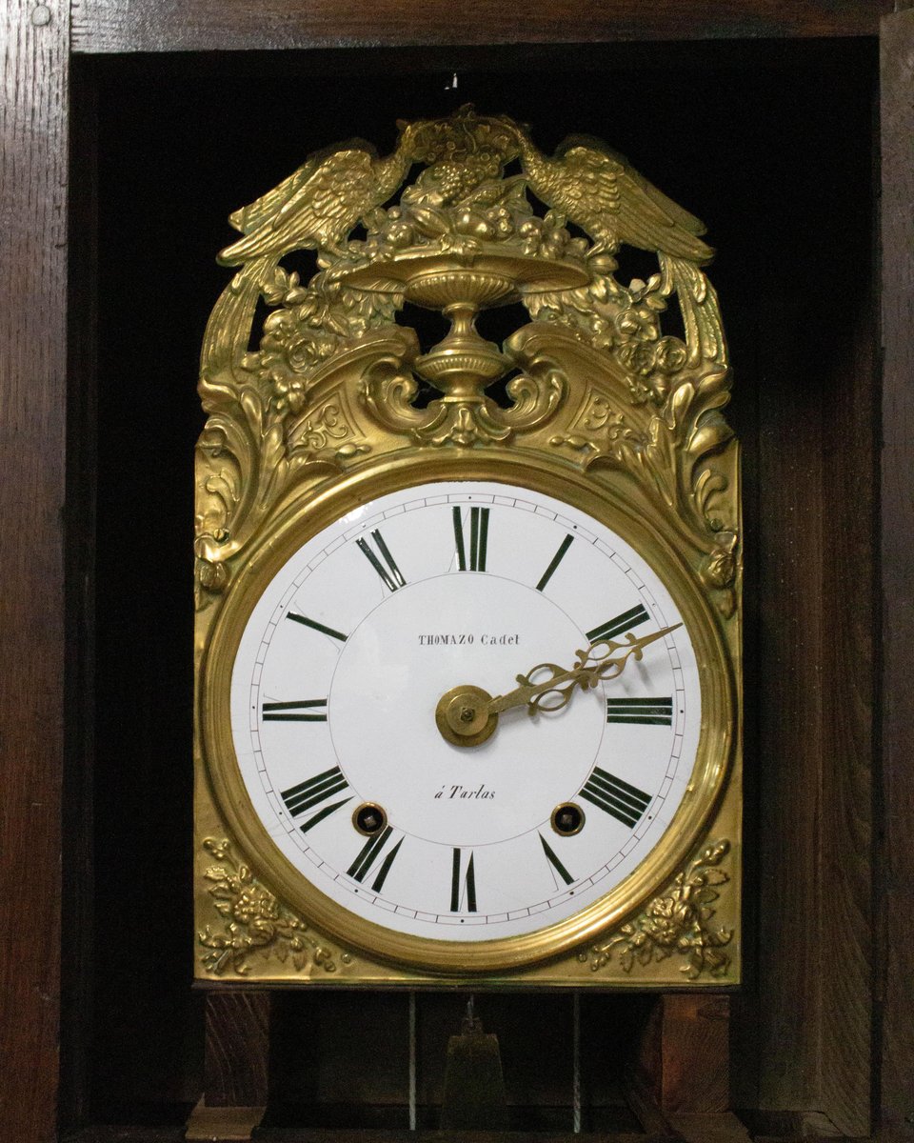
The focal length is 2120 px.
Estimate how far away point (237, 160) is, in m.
1.17
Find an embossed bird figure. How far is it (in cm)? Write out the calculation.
Position in the image: (319, 202)
Edge pixels: (218, 259), (417, 125)
Span in the image = √((417 − 218)² + (259 − 125)²) = 240 px
Physical span ≈ 11.8 cm
Distance = focal length × physical span / span in the image = 2120 × 11.8 / 240 = 104.2 cm
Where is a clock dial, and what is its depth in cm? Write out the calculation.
Position in the image: (474, 639)
Edge pixels: (230, 708), (701, 714)
Span in the image = √((701 − 230)² + (714 − 708)²) = 471 px
Physical span ≈ 22.2 cm
Distance = focal length × physical span / span in the image = 2120 × 22.2 / 471 = 99.9 cm
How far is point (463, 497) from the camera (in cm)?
101.8
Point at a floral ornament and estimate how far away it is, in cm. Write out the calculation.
Position in the image: (253, 922)
Edge pixels: (204, 874), (333, 972)
Span in the image = √((333 − 204)² + (972 − 874)²) = 162 px
Physical span ≈ 7.6 cm
Distance = focal length × physical span / span in the image = 2120 × 7.6 / 162 = 99.5 cm
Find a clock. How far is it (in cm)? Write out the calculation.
Position in the image: (464, 589)
Edge pixels: (464, 109), (478, 979)
Span in the image = √((478 − 464)² + (979 − 109)²) = 870 px
Physical span ≈ 41.5 cm
Distance = focal length × physical span / span in the image = 2120 × 41.5 / 870 = 101.1 cm
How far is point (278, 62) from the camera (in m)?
0.97
